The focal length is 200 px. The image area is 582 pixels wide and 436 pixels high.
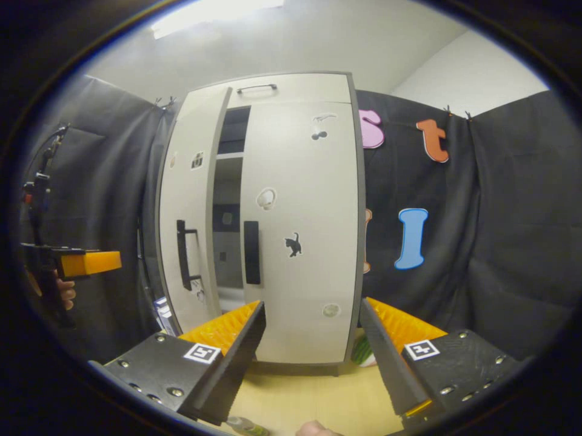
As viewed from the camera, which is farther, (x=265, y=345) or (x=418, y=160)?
(x=418, y=160)

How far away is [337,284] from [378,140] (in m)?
0.703

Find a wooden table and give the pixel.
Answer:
(310,399)

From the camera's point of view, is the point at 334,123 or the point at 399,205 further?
the point at 399,205

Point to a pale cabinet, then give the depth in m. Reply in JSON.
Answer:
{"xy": [285, 91], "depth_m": 0.421}

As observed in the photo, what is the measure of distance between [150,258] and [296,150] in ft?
2.554

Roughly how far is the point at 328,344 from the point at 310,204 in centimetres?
42.6

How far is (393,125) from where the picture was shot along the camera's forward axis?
2.349ft

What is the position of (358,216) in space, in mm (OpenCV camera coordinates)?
(147, -4, 403)

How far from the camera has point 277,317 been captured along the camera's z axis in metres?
0.419

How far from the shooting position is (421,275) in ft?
2.455

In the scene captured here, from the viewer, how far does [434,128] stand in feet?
2.271

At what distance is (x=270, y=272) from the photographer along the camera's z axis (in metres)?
0.412

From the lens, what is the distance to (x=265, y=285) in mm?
414

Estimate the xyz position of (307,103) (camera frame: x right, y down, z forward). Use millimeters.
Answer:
(34, -327, 409)

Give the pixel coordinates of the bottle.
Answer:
(246,426)

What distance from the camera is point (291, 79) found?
1.372 feet

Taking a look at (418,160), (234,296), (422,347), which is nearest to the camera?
(422,347)

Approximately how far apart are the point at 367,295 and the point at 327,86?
93.7 centimetres

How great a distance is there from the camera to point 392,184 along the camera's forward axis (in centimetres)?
73.5
